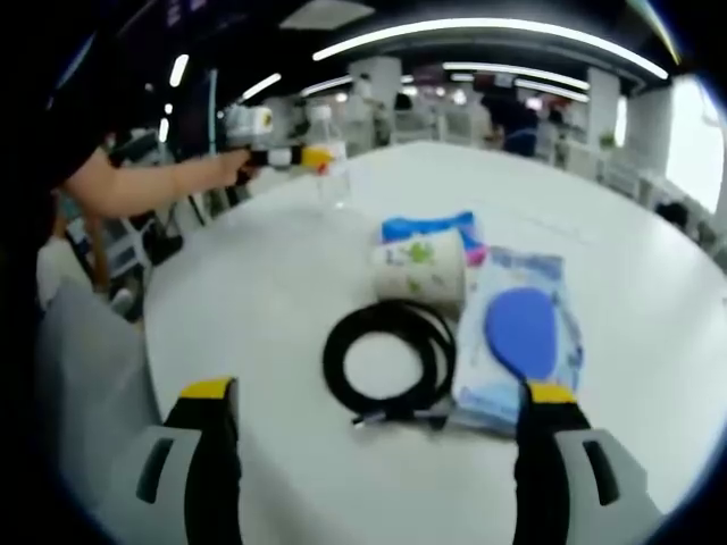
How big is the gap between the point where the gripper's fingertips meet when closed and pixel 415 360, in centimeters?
6.7

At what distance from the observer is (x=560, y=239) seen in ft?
1.002

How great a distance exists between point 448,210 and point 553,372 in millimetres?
315

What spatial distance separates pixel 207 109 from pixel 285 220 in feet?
1.315

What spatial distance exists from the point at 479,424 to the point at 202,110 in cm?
77.9

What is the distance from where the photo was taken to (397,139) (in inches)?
100.41

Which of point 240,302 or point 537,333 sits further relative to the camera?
point 240,302

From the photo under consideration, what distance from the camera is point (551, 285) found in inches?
8.63

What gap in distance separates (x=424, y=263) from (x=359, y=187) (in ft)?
1.228

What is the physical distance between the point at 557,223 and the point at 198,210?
5.719 feet

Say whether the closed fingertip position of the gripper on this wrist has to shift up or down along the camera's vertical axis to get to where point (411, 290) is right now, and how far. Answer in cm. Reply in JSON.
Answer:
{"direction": "up", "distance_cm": 4.4}

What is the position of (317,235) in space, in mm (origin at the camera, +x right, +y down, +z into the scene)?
(-88, -64, 366)

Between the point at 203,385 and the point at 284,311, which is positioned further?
the point at 284,311

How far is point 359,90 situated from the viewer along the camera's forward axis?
2.584 meters

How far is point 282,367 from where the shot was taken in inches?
7.63

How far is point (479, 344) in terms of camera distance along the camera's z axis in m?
0.183

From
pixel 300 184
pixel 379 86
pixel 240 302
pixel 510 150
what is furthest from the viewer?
pixel 379 86

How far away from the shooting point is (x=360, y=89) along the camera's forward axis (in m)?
2.580

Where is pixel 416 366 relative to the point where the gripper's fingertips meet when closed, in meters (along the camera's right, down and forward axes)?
(0.023, 0.017, 0.057)

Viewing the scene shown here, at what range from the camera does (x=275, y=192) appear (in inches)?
22.85

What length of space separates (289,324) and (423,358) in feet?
0.447

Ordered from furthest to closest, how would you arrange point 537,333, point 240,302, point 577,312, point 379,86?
point 379,86, point 240,302, point 577,312, point 537,333

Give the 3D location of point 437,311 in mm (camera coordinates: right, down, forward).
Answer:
(59, 32, 218)

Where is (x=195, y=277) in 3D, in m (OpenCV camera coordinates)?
(-0.291, 0.001, 0.317)

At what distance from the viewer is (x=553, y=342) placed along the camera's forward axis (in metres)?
0.167

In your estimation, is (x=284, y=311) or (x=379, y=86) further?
(x=379, y=86)

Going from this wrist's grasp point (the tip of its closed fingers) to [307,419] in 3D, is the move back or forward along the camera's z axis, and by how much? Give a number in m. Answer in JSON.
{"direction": "forward", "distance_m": 0.028}
